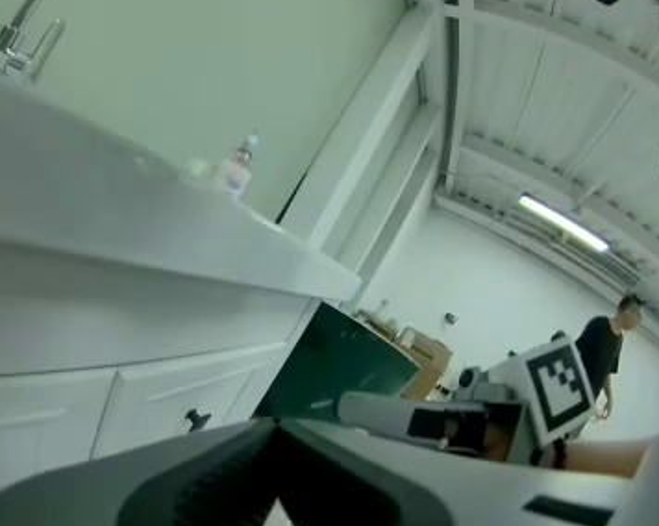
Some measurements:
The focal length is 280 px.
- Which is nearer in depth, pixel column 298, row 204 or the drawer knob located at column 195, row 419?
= drawer knob located at column 195, row 419
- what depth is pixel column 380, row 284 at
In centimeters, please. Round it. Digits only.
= 345
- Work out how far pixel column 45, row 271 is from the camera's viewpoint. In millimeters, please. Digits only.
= 93
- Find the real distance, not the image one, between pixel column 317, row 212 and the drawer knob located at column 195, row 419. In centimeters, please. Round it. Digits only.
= 126
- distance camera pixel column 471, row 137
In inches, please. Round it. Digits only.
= 115
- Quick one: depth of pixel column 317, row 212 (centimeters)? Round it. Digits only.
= 145
